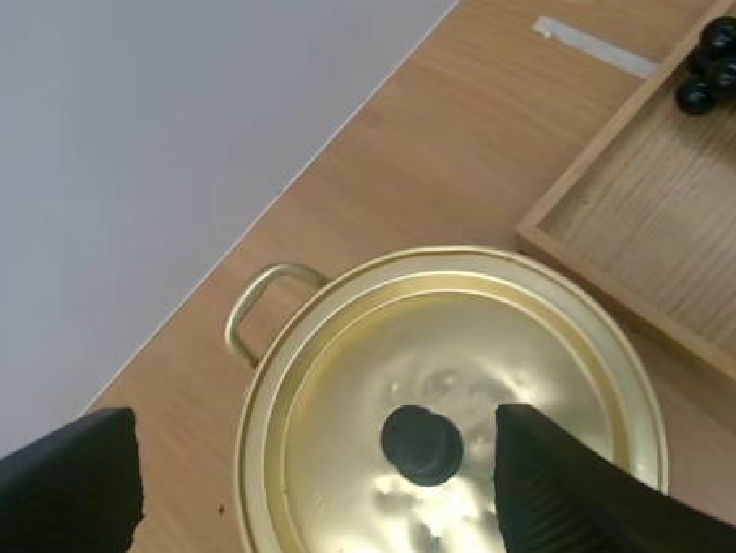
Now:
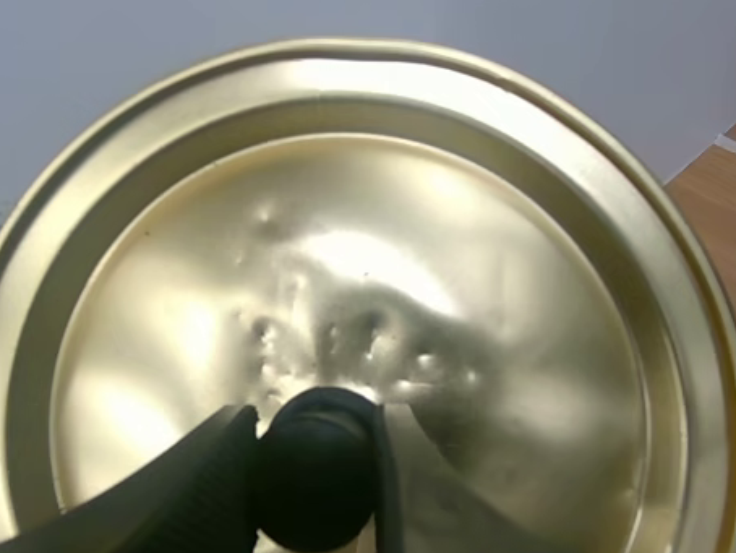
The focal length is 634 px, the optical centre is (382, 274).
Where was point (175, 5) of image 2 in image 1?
out of view
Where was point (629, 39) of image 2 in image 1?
out of view
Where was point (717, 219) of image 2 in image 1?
out of view
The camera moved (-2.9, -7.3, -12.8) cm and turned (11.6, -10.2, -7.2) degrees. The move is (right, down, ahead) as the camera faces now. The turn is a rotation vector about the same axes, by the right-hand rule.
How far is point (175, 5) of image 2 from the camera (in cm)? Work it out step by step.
Match in image 1: out of view, so can't triangulate
Estimated depth ~ 27.8 cm
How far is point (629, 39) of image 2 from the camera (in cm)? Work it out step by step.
Match in image 1: out of view, so can't triangulate
Estimated depth ~ 45.2 cm
